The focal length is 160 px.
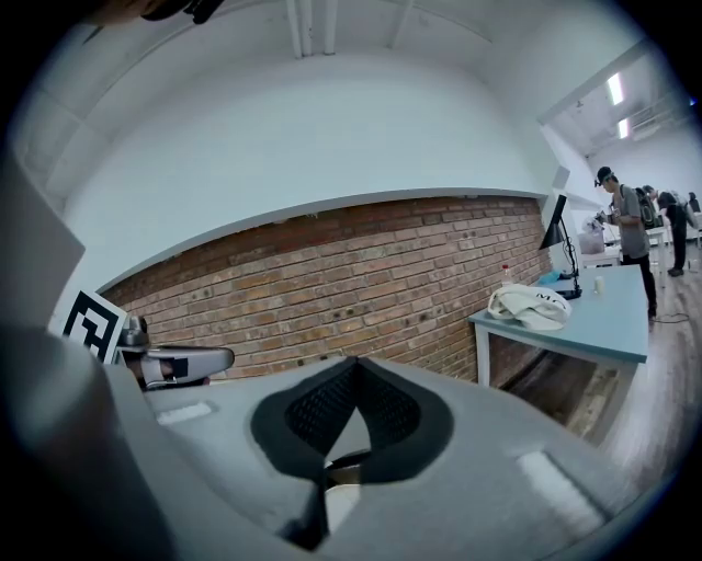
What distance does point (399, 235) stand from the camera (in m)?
0.773

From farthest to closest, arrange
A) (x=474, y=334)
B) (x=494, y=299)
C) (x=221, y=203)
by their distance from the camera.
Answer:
(x=474, y=334), (x=494, y=299), (x=221, y=203)

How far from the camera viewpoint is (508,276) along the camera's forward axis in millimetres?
778

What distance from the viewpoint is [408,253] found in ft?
2.543

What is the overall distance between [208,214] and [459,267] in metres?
1.221

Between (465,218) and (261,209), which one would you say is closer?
(261,209)

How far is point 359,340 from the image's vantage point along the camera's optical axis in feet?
2.390

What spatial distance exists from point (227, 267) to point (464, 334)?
4.163 feet

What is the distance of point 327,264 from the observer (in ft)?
2.376

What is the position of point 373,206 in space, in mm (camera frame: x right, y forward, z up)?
(91, 761, 339)

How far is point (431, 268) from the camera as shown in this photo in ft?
2.588

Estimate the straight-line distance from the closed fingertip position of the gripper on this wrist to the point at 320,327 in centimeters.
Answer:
64.3

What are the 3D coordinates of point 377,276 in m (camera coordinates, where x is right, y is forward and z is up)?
(0.106, 0.752, 0.000)

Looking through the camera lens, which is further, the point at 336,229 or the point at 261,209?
the point at 336,229

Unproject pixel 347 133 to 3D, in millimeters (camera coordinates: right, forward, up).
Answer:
(-34, 619, 659)

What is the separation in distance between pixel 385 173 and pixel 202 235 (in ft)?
2.662

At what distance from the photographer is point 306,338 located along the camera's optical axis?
2.295ft

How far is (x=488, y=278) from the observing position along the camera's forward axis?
0.840m

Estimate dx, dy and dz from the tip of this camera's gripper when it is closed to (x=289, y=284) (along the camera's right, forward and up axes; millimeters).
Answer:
(-281, 593, 19)

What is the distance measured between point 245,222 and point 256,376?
70.2cm

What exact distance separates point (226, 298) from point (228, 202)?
42.9cm

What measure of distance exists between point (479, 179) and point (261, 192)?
42.81 inches

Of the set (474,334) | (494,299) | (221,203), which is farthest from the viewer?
(474,334)

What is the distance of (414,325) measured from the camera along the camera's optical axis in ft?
2.509

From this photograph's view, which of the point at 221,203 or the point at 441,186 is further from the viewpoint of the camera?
the point at 441,186

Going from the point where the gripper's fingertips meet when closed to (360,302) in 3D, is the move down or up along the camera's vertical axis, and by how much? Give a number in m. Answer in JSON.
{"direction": "down", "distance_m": 0.065}

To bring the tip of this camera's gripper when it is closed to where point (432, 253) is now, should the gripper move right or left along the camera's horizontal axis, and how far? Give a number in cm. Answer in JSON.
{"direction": "right", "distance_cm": 40.4}
